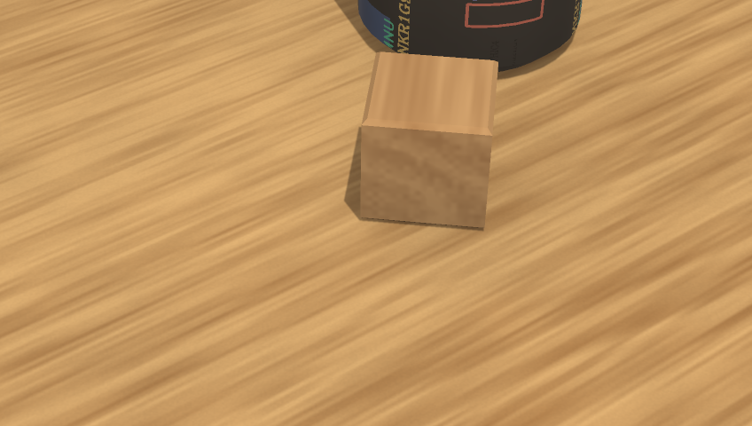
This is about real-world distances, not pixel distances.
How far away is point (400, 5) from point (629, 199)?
0.09m

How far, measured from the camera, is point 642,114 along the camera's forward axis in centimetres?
42.2

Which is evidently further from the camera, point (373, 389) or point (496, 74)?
point (496, 74)

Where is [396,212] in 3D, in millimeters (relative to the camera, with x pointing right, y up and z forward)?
(6, 0, 379)

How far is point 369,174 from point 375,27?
8.2 cm

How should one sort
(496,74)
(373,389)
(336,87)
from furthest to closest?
(336,87)
(496,74)
(373,389)

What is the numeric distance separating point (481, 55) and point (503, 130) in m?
0.03

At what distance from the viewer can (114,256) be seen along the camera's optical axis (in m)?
0.37

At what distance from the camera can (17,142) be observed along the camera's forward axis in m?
0.41

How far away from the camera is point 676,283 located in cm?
36.5

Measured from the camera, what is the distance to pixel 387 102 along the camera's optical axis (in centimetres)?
36.7

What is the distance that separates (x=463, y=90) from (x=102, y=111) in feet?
0.37

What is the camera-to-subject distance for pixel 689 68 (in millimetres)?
441

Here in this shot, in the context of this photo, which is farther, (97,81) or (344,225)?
(97,81)

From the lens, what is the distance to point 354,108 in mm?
422

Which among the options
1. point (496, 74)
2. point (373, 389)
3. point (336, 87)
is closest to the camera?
point (373, 389)

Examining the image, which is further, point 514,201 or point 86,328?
point 514,201

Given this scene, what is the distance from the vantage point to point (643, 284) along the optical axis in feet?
1.20

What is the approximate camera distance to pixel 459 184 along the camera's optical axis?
37.0 cm

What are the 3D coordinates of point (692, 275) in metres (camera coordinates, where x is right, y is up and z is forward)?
(0.082, -0.016, 0.368)

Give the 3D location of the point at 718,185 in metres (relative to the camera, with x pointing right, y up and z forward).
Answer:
(0.096, 0.008, 0.396)

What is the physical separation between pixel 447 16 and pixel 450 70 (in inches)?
1.73
